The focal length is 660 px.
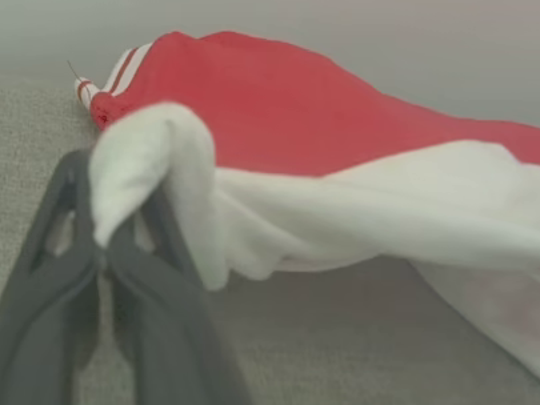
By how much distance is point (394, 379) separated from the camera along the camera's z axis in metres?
0.210

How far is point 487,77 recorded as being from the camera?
0.483 m

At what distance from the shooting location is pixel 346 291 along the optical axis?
22.9cm

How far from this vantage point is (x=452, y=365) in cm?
22.2

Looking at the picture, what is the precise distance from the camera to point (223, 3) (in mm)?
416

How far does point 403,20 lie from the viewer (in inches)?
17.34

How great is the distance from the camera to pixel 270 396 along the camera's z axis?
0.190m

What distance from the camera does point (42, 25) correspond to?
0.411 meters

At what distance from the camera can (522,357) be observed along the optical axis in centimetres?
22.9
